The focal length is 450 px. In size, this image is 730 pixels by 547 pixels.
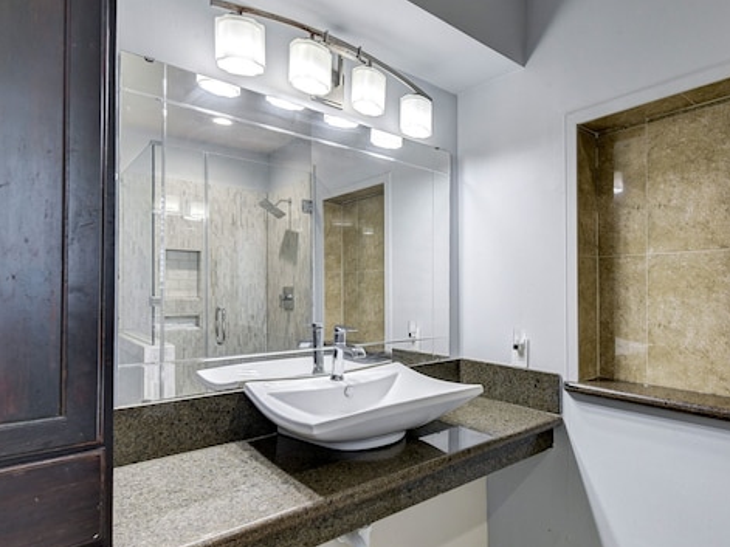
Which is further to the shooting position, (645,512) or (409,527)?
(409,527)

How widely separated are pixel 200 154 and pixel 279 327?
0.60 m

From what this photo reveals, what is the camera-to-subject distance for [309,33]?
1595mm

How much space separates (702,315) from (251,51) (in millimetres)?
1719

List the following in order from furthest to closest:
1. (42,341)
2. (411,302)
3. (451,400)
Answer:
(411,302) → (451,400) → (42,341)

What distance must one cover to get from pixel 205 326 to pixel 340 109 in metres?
0.91

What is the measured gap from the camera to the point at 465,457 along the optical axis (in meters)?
1.34

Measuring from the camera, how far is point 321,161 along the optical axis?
1.69 metres

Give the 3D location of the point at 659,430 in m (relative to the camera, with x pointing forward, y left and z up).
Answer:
(1.37, -0.96, -0.51)

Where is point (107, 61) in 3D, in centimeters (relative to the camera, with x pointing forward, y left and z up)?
(79, 41, 34)

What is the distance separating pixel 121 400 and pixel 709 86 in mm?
1946

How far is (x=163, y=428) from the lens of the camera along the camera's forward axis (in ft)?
4.42

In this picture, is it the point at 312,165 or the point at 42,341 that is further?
the point at 312,165

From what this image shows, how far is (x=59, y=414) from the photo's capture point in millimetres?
741

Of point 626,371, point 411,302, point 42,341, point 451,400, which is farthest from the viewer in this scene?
point 411,302

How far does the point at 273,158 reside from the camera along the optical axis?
1.58 metres

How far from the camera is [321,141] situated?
1.69 meters

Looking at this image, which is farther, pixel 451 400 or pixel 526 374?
pixel 526 374

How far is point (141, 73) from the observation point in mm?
1340

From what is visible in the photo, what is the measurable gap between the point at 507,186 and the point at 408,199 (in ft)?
1.39

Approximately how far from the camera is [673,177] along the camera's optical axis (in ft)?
5.01

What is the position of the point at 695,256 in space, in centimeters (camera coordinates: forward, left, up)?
(146, -115, 6)

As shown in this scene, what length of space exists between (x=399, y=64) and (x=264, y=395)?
1.38 metres
